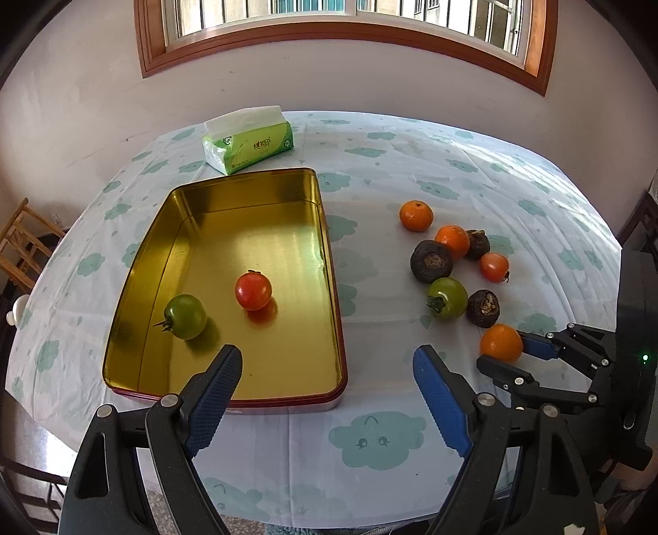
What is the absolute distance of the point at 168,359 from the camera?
0.586 feet

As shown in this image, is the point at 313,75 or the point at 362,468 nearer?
the point at 362,468

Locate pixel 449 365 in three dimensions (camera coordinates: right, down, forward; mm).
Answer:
(100, 69, 181)

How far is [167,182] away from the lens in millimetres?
357

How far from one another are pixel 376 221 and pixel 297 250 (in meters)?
0.10

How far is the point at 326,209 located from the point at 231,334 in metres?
0.18

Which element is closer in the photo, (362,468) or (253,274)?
(362,468)

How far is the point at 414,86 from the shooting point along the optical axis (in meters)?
0.62

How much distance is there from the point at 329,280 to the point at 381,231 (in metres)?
0.12

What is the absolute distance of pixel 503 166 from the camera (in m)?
0.43

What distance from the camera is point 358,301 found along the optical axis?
0.717ft

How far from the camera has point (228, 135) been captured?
31.7cm

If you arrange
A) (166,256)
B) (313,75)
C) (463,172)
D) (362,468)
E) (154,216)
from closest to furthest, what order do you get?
(362,468) → (166,256) → (154,216) → (463,172) → (313,75)

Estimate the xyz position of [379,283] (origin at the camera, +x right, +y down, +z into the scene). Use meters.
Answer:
(0.048, 0.003, 0.230)

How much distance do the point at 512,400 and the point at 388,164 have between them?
365mm

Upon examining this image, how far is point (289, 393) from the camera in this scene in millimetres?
170

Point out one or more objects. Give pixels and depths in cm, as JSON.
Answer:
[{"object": "red tomato", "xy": [253, 290], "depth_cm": 19.4}, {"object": "toffee tin", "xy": [325, 255], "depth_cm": 19.1}, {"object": "green tomato", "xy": [185, 316], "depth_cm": 17.3}]

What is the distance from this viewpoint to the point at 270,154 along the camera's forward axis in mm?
378
